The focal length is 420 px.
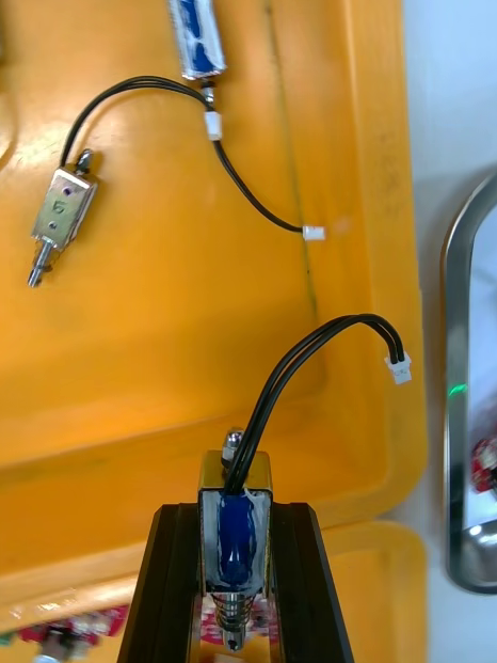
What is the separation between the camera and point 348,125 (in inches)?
4.70

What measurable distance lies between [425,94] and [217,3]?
0.092 m

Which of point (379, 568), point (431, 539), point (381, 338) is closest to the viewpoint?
point (381, 338)

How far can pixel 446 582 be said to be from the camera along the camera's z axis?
0.990ft

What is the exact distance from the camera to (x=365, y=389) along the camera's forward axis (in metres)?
0.166

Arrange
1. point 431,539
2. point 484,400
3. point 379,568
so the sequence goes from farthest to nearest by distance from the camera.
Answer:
point 431,539, point 484,400, point 379,568

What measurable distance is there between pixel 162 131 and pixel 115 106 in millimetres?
20

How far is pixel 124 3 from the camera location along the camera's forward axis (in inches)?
5.79

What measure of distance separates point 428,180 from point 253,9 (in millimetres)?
103

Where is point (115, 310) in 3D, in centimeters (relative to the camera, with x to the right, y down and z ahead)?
(-6.2, -1.0, 19.3)

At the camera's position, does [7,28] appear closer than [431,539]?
Yes

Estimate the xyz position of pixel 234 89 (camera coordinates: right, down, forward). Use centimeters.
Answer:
(-0.6, -9.6, 16.3)

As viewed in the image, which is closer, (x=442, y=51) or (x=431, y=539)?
(x=442, y=51)

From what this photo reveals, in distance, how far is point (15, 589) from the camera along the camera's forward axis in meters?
0.167

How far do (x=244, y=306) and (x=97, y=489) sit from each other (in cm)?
11.0

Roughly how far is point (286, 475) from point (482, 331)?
0.129 meters

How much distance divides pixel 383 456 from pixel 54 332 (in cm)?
15.4

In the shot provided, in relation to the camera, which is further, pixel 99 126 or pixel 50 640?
pixel 50 640

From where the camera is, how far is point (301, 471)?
0.595ft

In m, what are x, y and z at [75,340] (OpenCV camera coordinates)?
(-0.082, 0.004, 0.196)

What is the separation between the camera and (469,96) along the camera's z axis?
17.7 cm

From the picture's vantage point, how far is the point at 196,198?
0.582ft

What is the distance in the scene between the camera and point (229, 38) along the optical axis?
156 millimetres
